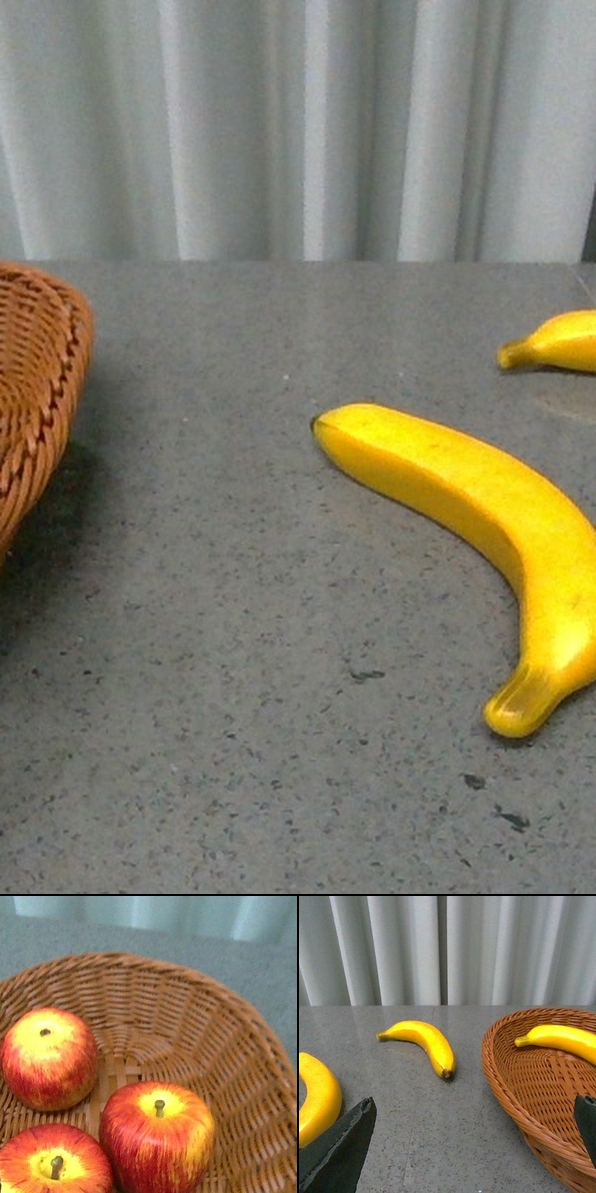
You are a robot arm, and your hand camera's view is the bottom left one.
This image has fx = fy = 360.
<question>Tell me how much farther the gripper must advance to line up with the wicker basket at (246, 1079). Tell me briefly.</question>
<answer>Roughly 0.158 m.</answer>
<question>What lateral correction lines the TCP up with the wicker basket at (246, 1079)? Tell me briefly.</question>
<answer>About 0.092 m to the right.</answer>
